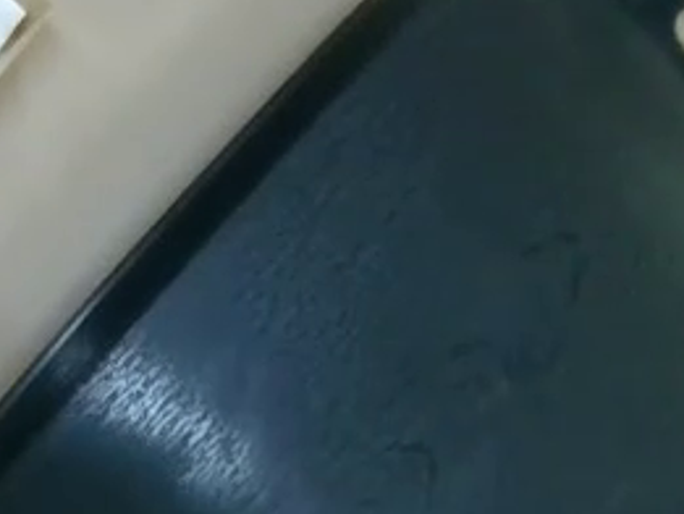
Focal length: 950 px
How far is point <486, 481> to point <556, 174>?
A: 12.7cm B: 7.4cm C: 21.7cm
=> A
Tell me the distance from the viewpoint to point <611, 205>.
A: 39.3cm B: 16.7cm C: 25.6cm
=> A
Straight-line distance, point <556, 100> to point <391, 310>?
A: 41.2cm B: 26.9cm C: 11.5cm D: 17.6cm
=> C
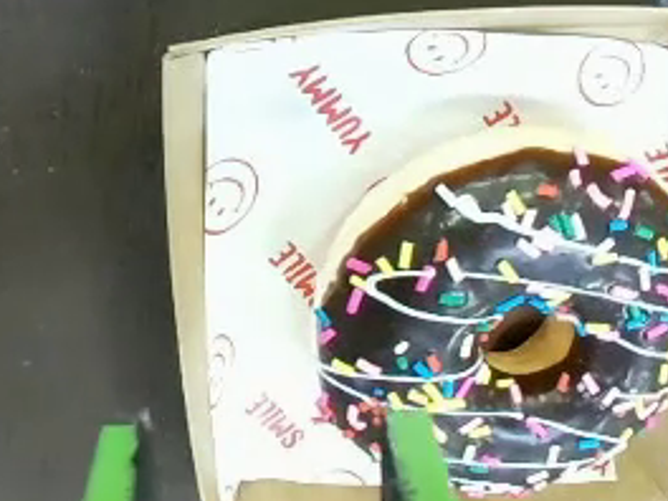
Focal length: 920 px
How far is point <6, 337> to point <26, 249>?
A: 13.0cm B: 6.0cm C: 1.3cm D: 2.8cm
=> D
Tell me the distance from the viewpoint to point <198, 153>.
A: 17.7cm B: 27.0cm
=> A
Straight-line distance, point <327, 469> to point <198, 153>?
A: 13.5cm B: 9.4cm
=> B
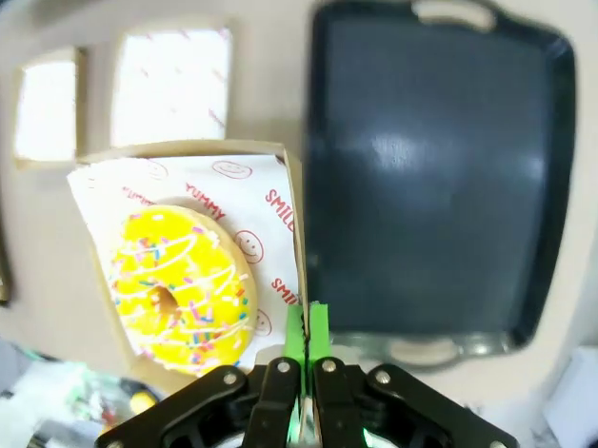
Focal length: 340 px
How far is point <274, 281> to point <260, 180>?
A: 4.5cm B: 2.1cm C: 20.4cm D: 9.6cm
=> A
Tell me the distance from the viewpoint to point <384, 354>.
A: 81.1cm B: 37.4cm
=> B
Straight-line distance, point <395, 282> to point <102, 381>?
A: 70.4cm B: 128.5cm
=> A
